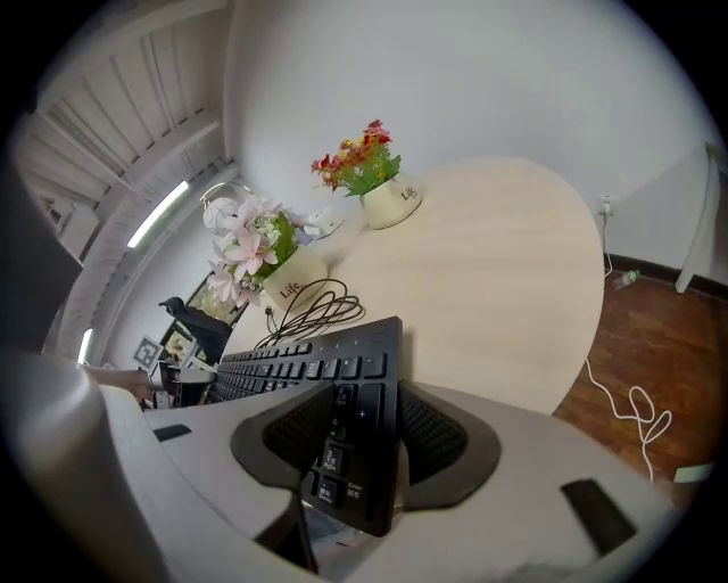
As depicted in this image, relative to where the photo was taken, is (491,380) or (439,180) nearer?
(491,380)

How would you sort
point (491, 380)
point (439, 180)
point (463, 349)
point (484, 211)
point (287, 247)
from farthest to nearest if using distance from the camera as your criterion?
point (439, 180) → point (287, 247) → point (484, 211) → point (463, 349) → point (491, 380)

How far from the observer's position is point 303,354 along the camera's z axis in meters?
0.132

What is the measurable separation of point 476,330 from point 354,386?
91 mm

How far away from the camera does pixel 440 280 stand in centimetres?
15.8

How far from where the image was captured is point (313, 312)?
0.831 ft

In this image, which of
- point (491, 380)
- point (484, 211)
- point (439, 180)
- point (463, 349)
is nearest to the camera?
point (491, 380)

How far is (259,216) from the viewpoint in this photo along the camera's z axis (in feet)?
0.713

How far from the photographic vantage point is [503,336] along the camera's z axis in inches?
3.68

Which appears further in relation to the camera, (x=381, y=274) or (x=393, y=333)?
(x=381, y=274)

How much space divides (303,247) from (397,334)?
25.7 centimetres

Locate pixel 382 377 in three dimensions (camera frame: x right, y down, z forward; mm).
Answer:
(10, 51, 97)

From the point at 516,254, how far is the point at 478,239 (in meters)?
0.049

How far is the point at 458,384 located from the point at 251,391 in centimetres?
17.9

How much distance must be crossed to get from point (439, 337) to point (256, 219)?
0.892ft

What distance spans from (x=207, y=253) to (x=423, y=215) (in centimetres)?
334.2

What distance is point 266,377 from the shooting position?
14.0cm

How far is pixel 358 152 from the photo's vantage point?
0.265 meters

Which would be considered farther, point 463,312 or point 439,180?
point 439,180

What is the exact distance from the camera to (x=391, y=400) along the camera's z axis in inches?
3.40

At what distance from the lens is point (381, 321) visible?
0.384ft

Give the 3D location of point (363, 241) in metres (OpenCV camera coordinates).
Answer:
(-0.006, -0.103, 0.344)

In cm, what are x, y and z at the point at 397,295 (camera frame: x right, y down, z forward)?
(3.3, 0.3, 17.9)
